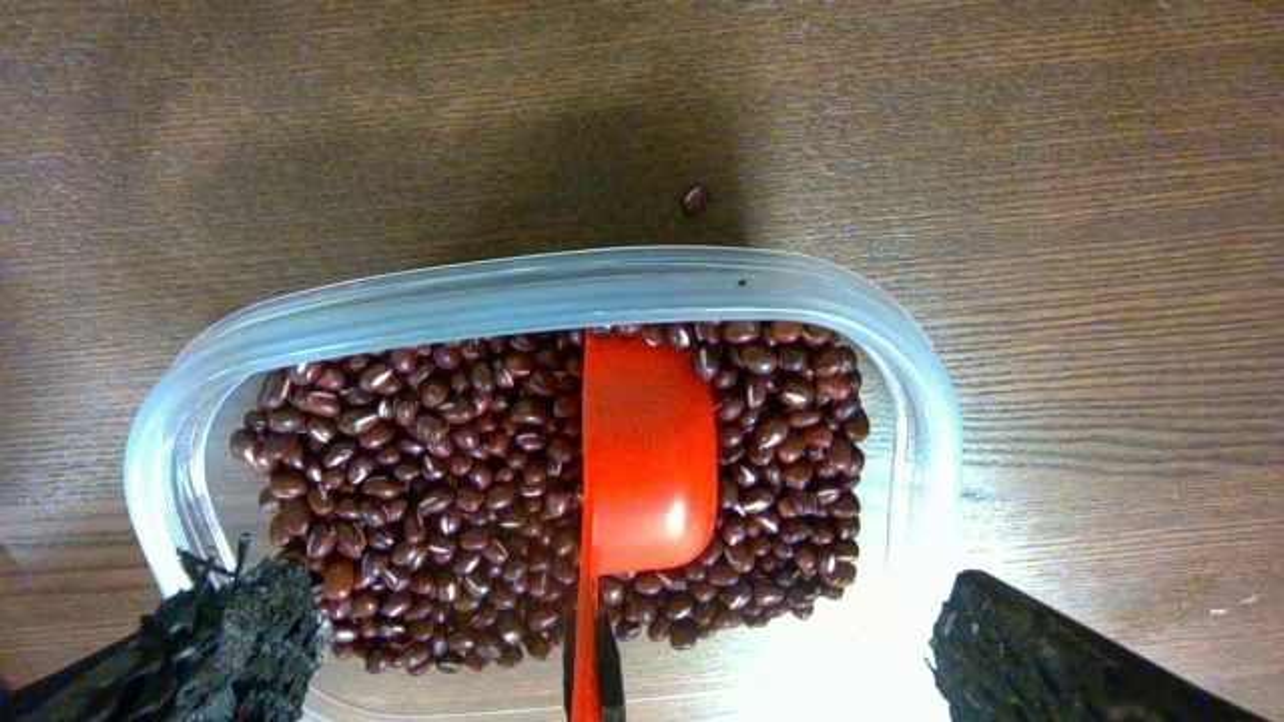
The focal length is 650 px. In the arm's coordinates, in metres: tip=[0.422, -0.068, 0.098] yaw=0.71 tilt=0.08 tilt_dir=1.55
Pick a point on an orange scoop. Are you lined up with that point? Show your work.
Orange scoop: at (649, 400)
Going straight down, the gripper lands at: (625, 454)
Gap right in the picture ~ 0.005 m
Gap up in the picture ~ 0.009 m
Picture right, in the arm's axes = (cos(yaw), sin(yaw)) = (cos(0.71), sin(0.71)) = (0.758, 0.652)
Picture up, in the arm's axes = (-sin(yaw), cos(yaw)) = (-0.652, 0.758)
Move = gap right * picture right + gap up * picture up = 0.005 * (0.758, 0.652) + 0.009 * (-0.652, 0.758) = (-0.002, 0.010) m
Target = tip + move = (0.422, -0.068) + (-0.002, 0.010) = (0.420, -0.058) m
Distance to move = sqrt((-0.002)**2 + 0.010**2) = 0.010 m
Lined up (within 0.02 m)? 0.010 < 0.02, so yes
